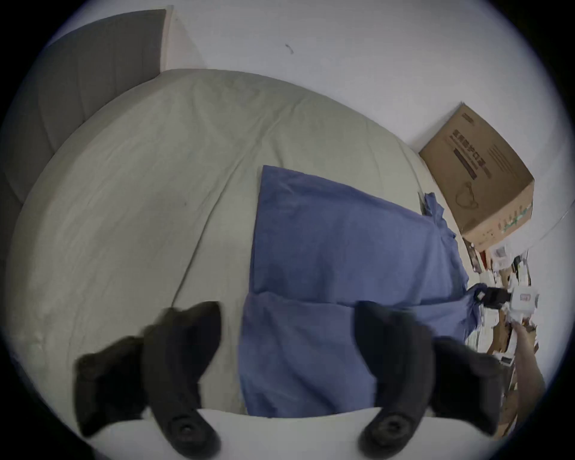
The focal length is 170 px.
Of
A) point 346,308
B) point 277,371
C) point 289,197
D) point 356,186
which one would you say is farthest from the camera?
point 356,186

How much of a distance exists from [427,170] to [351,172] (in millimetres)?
724

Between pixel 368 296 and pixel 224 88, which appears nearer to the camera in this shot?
pixel 368 296

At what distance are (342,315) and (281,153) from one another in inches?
10.36

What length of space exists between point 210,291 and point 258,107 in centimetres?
41.6

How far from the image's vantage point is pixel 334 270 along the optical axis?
0.663 ft

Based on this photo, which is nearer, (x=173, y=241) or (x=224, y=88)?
(x=173, y=241)

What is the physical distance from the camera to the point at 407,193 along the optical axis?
39.1cm

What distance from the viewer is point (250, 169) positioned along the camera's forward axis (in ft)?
0.771

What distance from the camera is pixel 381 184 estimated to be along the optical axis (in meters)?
0.349

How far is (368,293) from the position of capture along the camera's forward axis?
202 millimetres

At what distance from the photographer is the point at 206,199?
19.1cm

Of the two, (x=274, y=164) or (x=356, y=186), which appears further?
(x=356, y=186)

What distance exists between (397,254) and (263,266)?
233 mm

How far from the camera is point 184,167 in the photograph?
0.659 feet

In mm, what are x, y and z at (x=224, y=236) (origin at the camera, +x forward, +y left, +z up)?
(178, 70, -6)

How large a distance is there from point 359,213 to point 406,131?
2.921ft

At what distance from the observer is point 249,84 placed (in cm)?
43.0

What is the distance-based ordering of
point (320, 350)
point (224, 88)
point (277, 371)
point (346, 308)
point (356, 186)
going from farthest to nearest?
point (224, 88)
point (356, 186)
point (346, 308)
point (320, 350)
point (277, 371)

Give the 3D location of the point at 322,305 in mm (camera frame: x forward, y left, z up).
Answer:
(177, -39, -83)

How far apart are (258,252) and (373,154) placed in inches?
17.40

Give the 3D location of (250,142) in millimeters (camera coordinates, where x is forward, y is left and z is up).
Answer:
(265, 64, 153)

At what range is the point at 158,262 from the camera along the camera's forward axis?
140 millimetres
